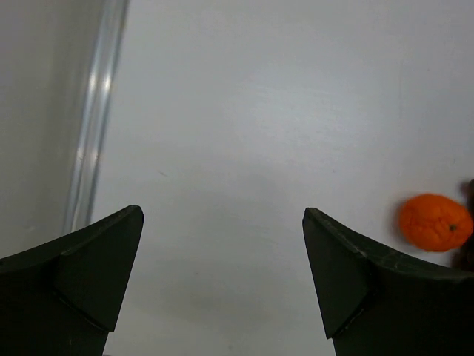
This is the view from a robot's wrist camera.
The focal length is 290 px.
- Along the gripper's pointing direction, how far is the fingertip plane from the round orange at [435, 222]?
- 7.7 cm
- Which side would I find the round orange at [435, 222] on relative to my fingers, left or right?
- Right
